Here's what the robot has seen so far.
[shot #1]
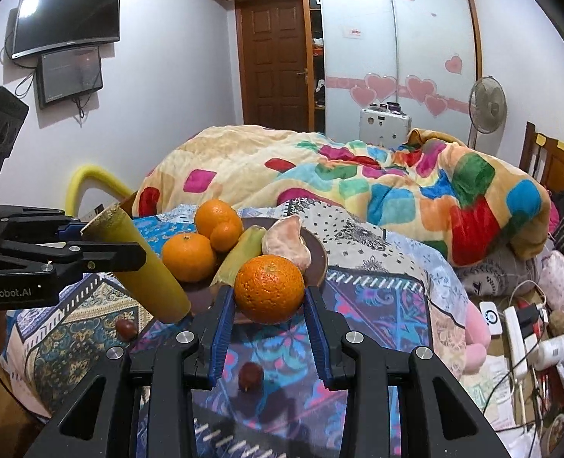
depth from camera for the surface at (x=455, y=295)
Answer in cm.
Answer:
37.0
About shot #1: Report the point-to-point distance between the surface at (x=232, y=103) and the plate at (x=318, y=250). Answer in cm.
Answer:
275.2
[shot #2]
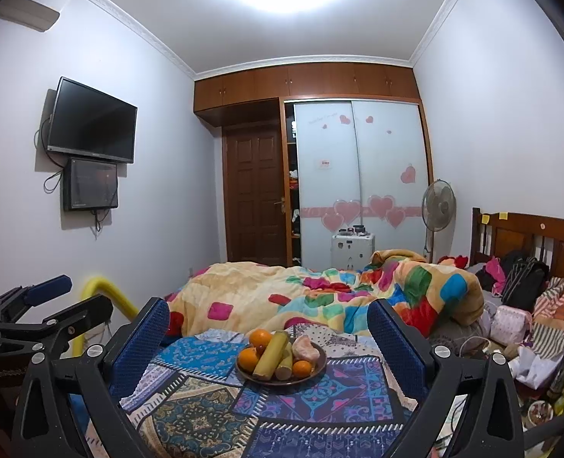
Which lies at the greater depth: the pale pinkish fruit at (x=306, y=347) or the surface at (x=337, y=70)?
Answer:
surface at (x=337, y=70)
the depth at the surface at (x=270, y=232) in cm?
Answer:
295.1
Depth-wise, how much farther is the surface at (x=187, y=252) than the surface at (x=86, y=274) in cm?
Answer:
125.6
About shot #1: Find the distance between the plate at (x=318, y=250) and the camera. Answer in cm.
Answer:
27.6
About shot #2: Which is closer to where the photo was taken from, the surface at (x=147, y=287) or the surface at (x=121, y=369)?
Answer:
surface at (x=121, y=369)
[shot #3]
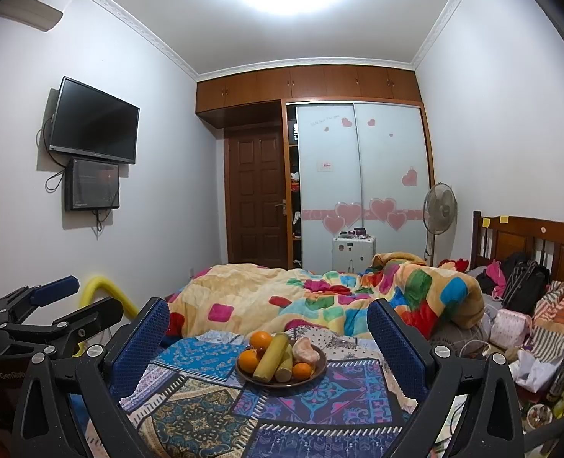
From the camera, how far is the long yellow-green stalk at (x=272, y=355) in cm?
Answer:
40.2
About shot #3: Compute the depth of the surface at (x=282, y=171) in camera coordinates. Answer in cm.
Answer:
287.9
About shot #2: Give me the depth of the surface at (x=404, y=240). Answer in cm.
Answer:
214.0
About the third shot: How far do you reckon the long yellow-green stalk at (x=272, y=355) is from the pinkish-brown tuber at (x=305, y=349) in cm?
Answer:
8.5
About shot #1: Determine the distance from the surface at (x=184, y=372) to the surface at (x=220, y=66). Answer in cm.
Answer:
275.5
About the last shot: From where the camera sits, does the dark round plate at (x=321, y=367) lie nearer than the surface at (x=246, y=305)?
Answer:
yep
